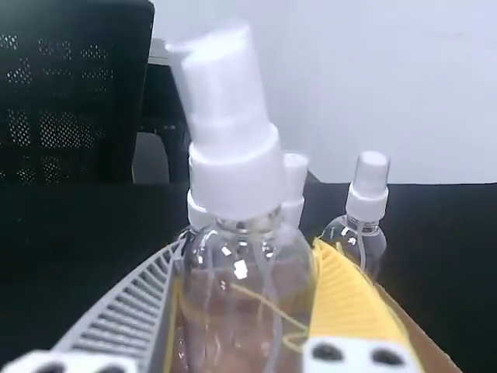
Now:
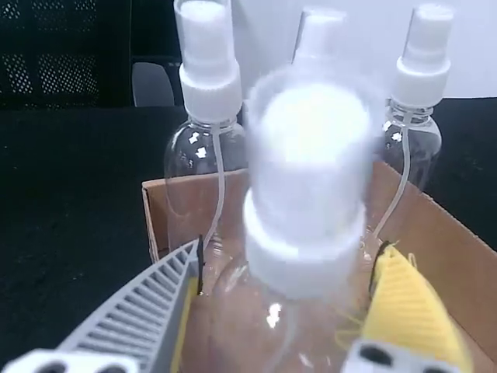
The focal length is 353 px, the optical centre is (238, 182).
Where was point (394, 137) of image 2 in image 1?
[349, 240]
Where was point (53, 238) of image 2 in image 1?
[60, 309]
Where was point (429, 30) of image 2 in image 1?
[371, 171]
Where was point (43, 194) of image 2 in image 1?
[50, 267]
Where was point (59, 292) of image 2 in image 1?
hidden
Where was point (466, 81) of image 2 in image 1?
[432, 166]
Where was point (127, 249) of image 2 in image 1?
hidden
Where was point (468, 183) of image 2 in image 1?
[428, 267]
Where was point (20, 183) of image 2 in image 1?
[30, 255]
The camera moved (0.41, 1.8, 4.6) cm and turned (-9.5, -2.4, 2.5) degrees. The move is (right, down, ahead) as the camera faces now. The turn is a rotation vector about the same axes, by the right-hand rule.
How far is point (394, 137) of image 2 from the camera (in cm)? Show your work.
In image 1: (349, 240)
Lens distortion: small
Without the rotation = (349, 240) rotated by (9.5, 2.4, -2.5) degrees = (365, 176)
Disparity in y = 176 - 137 = 39 px
Pixels from centre = 176 - 182 = -6 px
Depth = (focal length * move down - pixels from centre * move ahead) / disparity = (353 * 1.8 - (-6) * 4.6) / 39 = (635.4 - (-27.6)) / 39 = 663 / 39 = 17.0 cm
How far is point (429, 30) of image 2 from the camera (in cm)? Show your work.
In image 1: (371, 171)
Lens distortion: small
Without the rotation = (371, 171) rotated by (9.5, 2.4, -2.5) degrees = (389, 104)
Disparity in y = 104 - 30 = 74 px
Pixels from centre = 104 - 182 = -78 px
Depth = (focal length * move down - pixels from centre * move ahead) / disparity = (353 * 1.8 - (-78) * 4.6) / 74 = (635.4 - (-358.8)) / 74 = 994.2 / 74 = 13.4 cm
